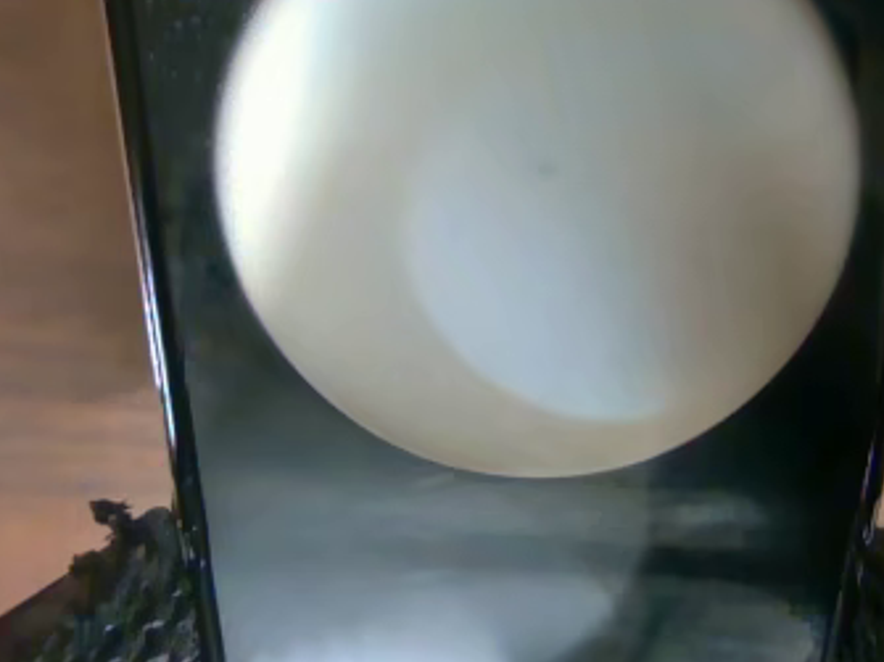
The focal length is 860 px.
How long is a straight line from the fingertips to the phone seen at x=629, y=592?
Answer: 0.5 in.
